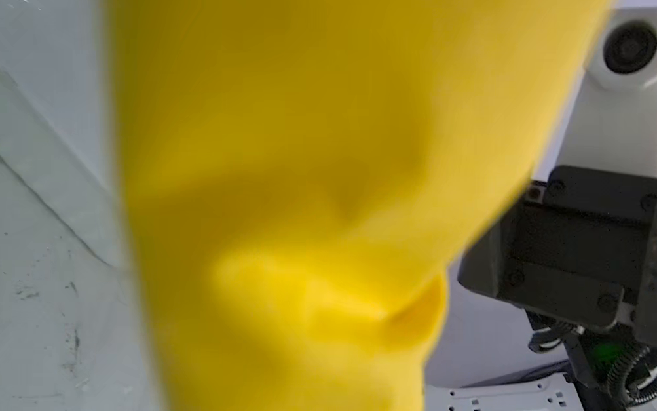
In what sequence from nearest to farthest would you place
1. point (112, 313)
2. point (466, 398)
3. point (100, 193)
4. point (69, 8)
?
point (100, 193) < point (112, 313) < point (69, 8) < point (466, 398)

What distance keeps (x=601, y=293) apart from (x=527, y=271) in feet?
0.107

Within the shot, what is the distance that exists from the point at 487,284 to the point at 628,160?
88mm

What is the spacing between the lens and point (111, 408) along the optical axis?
330 mm

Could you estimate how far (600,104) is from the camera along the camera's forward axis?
21.4 centimetres

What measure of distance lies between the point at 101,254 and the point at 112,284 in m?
0.026

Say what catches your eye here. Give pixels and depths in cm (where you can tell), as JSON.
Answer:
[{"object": "napkin", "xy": [319, 202]}, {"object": "white tray", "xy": [12, 85], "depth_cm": 28.9}]

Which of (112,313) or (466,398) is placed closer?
(112,313)

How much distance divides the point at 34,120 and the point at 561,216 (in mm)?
318

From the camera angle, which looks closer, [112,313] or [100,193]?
[100,193]

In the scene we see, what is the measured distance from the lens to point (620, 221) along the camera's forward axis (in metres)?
0.193

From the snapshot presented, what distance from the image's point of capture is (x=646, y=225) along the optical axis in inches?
7.34

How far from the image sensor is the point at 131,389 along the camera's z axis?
0.351m

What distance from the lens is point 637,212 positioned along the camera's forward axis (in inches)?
7.43

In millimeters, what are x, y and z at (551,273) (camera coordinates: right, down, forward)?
(105, 30, 199)

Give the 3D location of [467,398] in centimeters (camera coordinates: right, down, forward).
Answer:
(16.2, 21.1, 48.7)

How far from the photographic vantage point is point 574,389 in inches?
19.01

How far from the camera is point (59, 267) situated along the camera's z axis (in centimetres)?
34.0
